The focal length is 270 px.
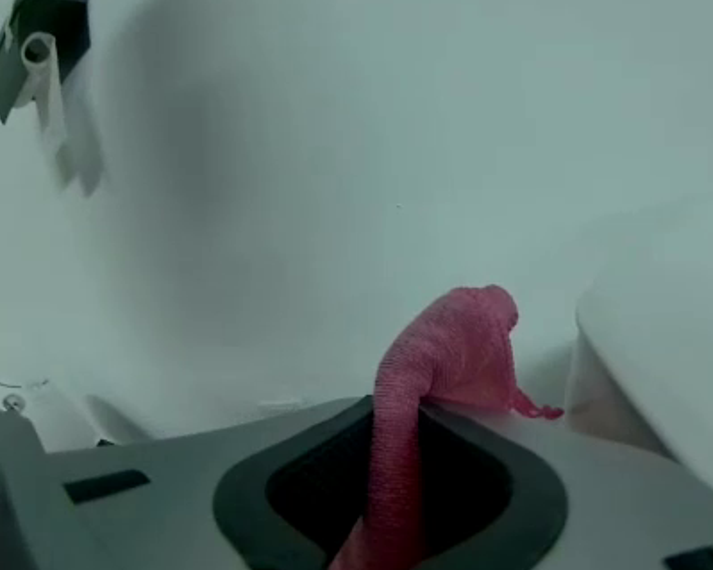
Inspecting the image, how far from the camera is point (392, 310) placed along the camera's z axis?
31.0 cm

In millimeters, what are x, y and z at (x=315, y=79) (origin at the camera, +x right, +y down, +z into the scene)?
(-43, -187, 209)

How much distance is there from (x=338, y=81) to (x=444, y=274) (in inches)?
8.60

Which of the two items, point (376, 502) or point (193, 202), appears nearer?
point (376, 502)

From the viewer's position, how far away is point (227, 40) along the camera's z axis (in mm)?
201

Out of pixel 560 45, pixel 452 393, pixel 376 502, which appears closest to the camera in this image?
pixel 376 502

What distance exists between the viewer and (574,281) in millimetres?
251

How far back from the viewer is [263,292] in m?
0.332

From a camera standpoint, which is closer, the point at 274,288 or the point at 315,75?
the point at 315,75

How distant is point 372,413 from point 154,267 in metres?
0.397

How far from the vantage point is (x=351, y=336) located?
1.116 feet

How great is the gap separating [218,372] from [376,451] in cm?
42.4

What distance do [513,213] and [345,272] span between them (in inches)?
7.39

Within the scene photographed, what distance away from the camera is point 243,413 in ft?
1.572

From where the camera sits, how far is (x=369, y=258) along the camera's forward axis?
0.934 feet

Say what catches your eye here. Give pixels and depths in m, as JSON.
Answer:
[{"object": "cloth", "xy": [438, 368], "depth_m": 0.103}]

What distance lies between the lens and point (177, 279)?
352mm

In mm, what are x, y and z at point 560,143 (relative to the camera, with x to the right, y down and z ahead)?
(190, -133, 190)
